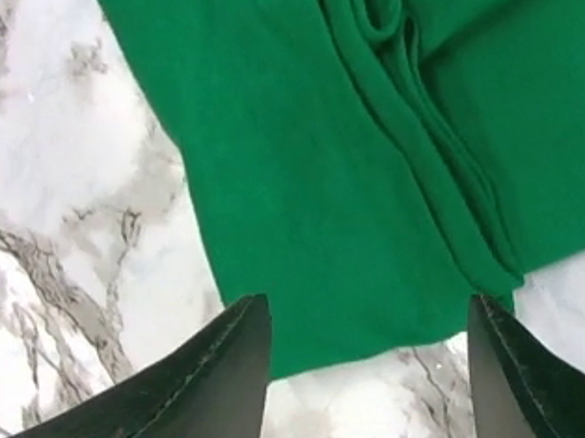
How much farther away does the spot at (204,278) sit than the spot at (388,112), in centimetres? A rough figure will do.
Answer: 7 centimetres.
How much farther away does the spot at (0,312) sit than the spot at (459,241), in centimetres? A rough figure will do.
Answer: 11 centimetres.
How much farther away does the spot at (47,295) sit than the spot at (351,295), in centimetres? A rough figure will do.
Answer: 7 centimetres.
